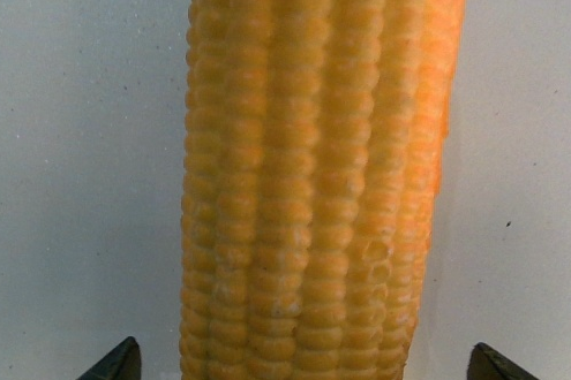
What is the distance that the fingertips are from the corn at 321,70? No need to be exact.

6 cm.

